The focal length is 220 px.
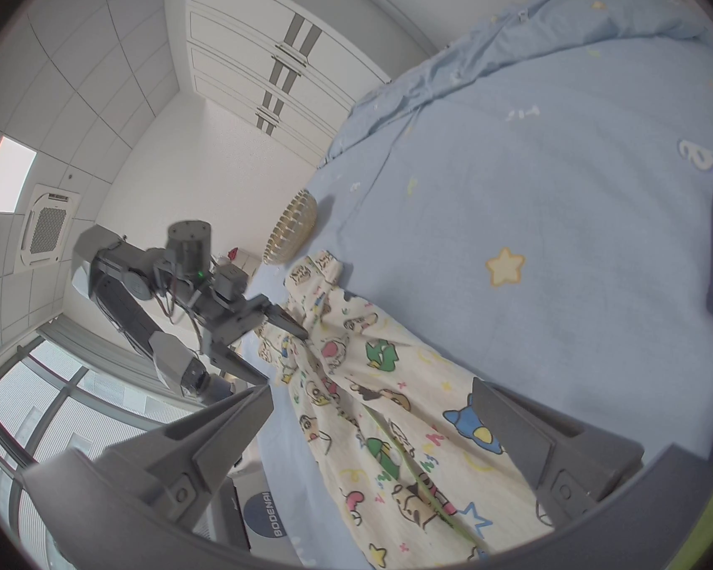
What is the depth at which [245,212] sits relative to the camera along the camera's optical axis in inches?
115.02

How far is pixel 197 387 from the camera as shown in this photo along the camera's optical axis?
397 millimetres

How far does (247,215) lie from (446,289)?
3.395 m

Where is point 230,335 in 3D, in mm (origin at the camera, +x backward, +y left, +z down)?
(-234, 150, 60)

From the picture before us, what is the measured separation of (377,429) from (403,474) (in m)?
0.048

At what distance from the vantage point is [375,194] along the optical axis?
0.416m

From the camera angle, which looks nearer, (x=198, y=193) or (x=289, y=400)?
(x=289, y=400)

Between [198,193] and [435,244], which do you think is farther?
[198,193]

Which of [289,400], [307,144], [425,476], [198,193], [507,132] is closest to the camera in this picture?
[425,476]

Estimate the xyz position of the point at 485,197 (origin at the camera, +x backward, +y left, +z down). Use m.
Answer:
(-0.204, -0.140, -0.095)

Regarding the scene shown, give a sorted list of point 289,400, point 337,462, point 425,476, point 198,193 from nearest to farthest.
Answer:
point 425,476 < point 337,462 < point 289,400 < point 198,193

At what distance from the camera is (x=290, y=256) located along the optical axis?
0.624m

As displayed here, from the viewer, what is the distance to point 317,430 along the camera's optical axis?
0.773 feet

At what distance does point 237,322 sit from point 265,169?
309.2 centimetres

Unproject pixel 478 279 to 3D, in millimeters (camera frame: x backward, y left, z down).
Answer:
(-177, -109, -4)

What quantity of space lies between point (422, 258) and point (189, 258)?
0.916 ft

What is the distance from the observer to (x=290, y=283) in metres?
0.427

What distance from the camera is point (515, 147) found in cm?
19.0

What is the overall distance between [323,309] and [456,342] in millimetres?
221

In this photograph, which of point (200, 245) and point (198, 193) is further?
point (198, 193)

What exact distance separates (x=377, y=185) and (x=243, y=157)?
2944 millimetres

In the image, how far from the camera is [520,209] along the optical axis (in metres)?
0.166

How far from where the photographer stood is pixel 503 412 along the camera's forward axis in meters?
0.061
